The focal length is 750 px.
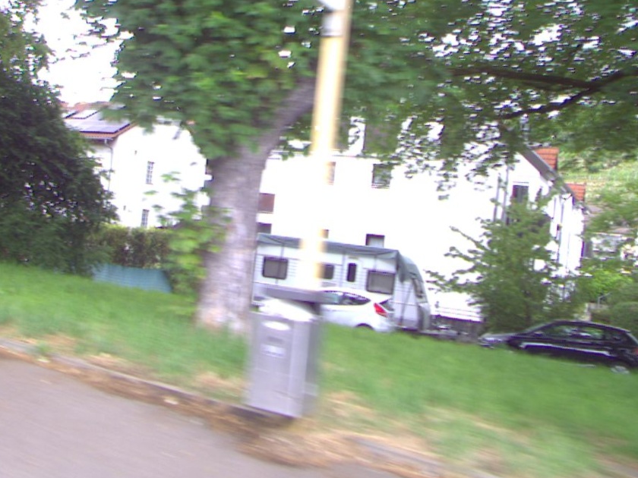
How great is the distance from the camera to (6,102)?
55.3 feet

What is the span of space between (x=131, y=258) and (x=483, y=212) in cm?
1304

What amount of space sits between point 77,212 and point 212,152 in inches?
472

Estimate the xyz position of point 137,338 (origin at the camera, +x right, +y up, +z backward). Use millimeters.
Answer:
(-1606, -842, -6493)

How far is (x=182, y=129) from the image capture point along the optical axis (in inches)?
266

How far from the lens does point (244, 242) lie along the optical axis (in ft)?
24.3

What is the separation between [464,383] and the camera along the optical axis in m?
6.34

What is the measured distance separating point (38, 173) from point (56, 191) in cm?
65

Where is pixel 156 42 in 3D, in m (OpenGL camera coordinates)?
(-1.54, 1.78, -6.93)

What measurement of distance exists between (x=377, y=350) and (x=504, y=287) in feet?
48.2

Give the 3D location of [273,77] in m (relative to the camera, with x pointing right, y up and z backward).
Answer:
(-0.47, 1.59, -7.58)

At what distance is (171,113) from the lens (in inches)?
271

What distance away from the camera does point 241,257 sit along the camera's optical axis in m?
7.46

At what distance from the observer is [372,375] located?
6.49 metres

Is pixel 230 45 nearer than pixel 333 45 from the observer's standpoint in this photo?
No

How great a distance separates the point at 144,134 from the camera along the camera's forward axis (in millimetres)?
6893

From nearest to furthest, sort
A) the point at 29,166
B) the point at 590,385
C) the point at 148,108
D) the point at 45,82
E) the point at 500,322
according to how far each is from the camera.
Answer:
the point at 148,108 < the point at 590,385 < the point at 45,82 < the point at 29,166 < the point at 500,322

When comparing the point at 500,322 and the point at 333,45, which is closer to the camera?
the point at 333,45

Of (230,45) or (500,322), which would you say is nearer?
(230,45)

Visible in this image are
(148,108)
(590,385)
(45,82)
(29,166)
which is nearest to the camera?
(148,108)

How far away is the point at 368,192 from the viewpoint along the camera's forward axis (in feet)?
99.5

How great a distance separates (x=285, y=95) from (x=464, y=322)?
18.6 metres

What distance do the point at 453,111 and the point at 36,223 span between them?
9.79m
